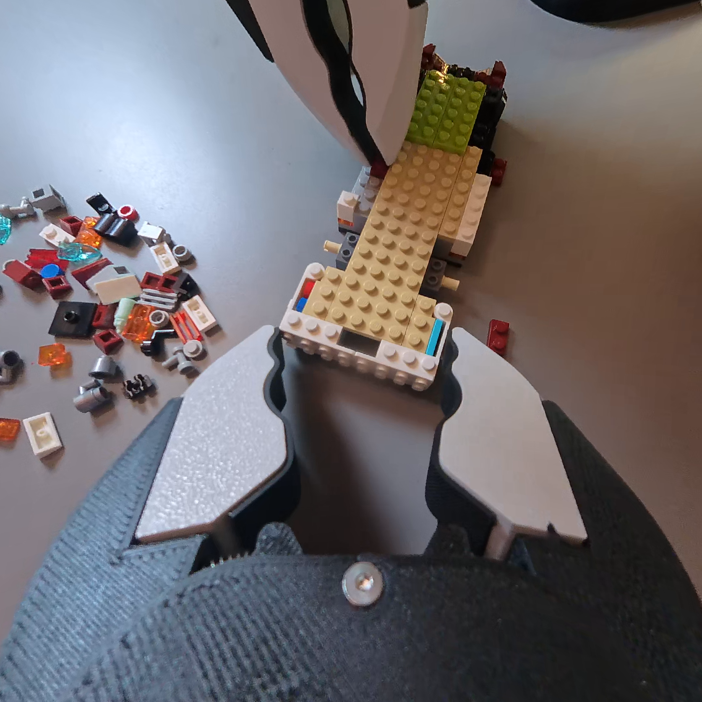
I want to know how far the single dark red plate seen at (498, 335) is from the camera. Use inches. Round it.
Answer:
~6 inches.
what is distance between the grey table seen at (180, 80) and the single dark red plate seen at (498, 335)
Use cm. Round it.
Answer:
~24 centimeters.
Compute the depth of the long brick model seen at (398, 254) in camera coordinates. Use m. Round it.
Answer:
~0.15 meters.
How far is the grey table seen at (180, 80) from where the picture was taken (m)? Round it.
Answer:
~0.21 meters.
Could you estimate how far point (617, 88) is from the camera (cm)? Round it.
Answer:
~21 centimeters.
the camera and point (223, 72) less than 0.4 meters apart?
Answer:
Yes.
